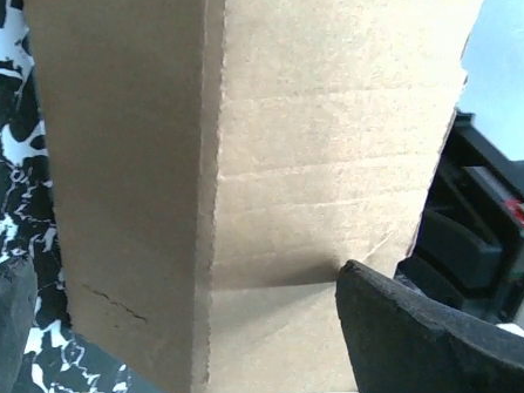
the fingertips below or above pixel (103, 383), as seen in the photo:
Above.
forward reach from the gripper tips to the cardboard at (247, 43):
1cm.
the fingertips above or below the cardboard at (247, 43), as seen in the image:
Below.
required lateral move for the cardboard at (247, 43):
Right.
